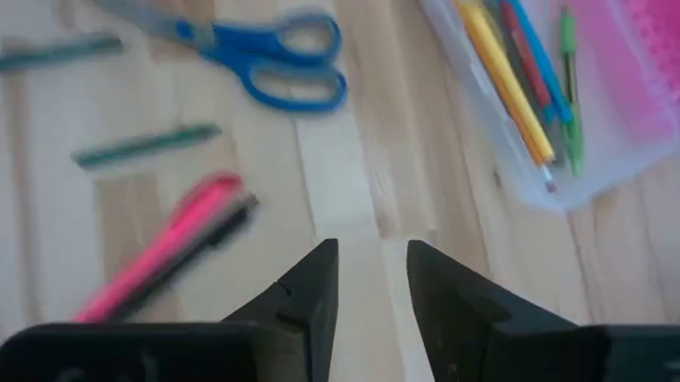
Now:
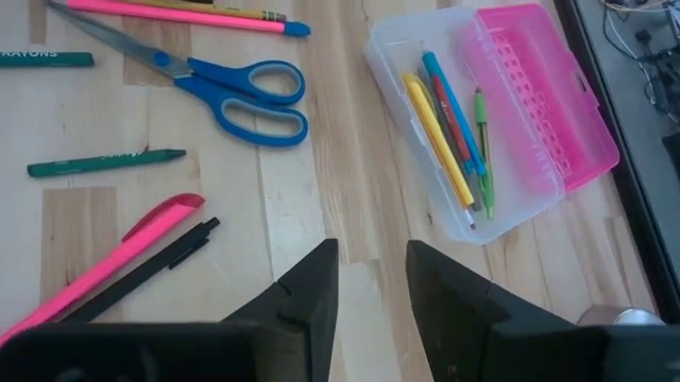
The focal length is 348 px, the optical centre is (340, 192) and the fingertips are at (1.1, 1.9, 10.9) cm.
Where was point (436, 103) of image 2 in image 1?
[505, 34]
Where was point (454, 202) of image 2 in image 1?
[527, 160]
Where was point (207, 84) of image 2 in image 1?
[235, 51]
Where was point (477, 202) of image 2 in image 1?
[559, 156]
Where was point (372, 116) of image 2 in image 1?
[423, 63]
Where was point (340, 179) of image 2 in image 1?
[388, 142]
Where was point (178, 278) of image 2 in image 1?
[224, 259]
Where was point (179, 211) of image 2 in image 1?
[218, 195]
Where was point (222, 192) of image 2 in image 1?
[260, 169]
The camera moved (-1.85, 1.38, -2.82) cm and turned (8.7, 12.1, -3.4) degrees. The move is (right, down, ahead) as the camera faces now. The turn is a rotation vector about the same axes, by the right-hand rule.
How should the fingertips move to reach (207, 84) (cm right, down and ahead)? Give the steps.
Same point in image 1: (235, 51)
Lens distortion: small
With the camera's turn undone = (235, 51) rotated by (-8.7, -12.1, 3.4) degrees = (164, 92)
Shift in x = 164 − 207 = -43 px
Pixels from centre = 164 − 340 = -176 px
Depth = (focal length × move right − pixels from centre × move ahead) ÷ shift = (348 × (-1.85) − (-176) × (-2.82)) ÷ (-43) = (-643.8 − 496.32) ÷ (-43) = -1140.12 ÷ (-43) = 26.5 cm
Right of the camera = (x − centre x) × depth ÷ focal length = (207 − 340) × 26.5 ÷ 348 = -10.1 cm
Down from the camera = (y − centre y) × depth ÷ focal length = (84 − 192) × 26.5 ÷ 348 = -8.2 cm
Offset = (right, down, depth) − fingertips = (-10.1, -8.2, 26.5) − (1.1, 1.9, 10.9) = (-11.2, -10.1, 15.6) cm
Between the fingers? no
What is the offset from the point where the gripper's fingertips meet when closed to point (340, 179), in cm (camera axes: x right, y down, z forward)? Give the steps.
Same point in image 1: (388, 142)
Lens distortion: small
With the camera's turn undone = (388, 142) rotated by (-8.7, -12.1, 3.4) degrees = (315, 196)
Shift in x = 315 − 340 = -25 px
Pixels from centre = 315 − 340 = -25 px
Depth = (focal length × move right − pixels from centre × move ahead) ÷ shift = (348 × (-1.85) − (-25) × (-2.82)) ÷ (-25) = (-643.8 − 70.5) ÷ (-25) = -714.3 ÷ (-25) = 28.6 cm
Right of the camera = (x − centre x) × depth ÷ focal length = (340 − 340) × 28.6 ÷ 348 = 0.0 cm
Down from the camera = (y − centre y) × depth ÷ focal length = (179 − 192) × 28.6 ÷ 348 = -1.1 cm
Offset = (right, down, depth) − fingertips = (0.0, -1.1, 28.6) − (1.1, 1.9, 10.9) = (-1.1, -3.0, 17.7) cm
Between the fingers? no
